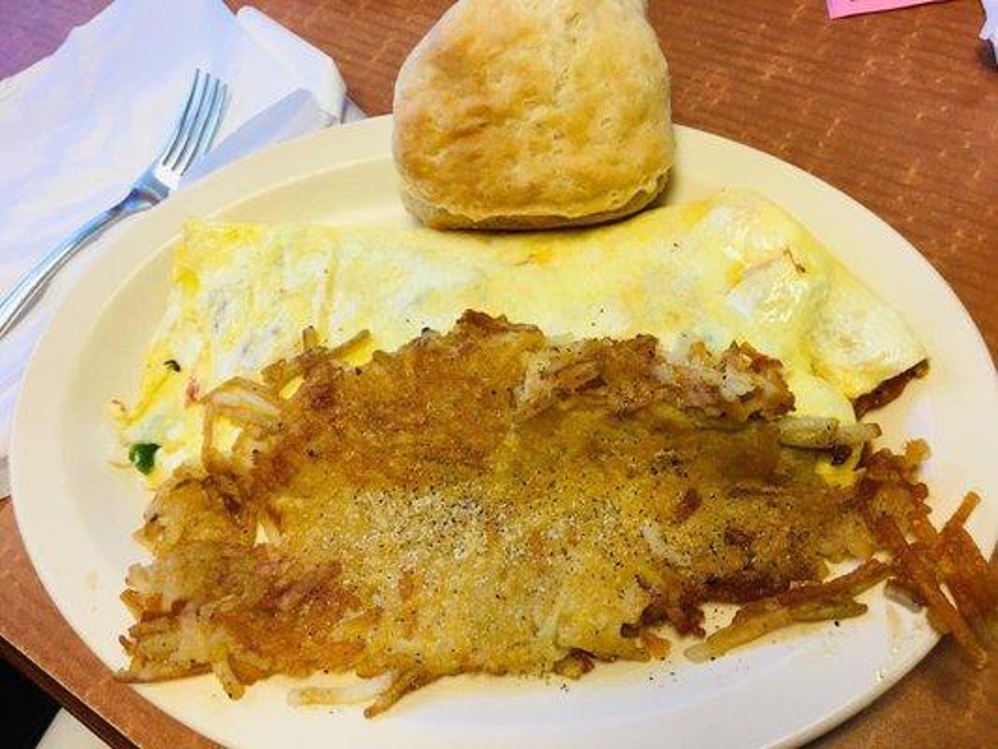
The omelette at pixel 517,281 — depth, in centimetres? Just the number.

44.1

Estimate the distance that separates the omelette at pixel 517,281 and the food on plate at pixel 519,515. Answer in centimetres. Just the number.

8.2

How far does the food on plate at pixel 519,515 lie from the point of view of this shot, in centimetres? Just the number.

39.1

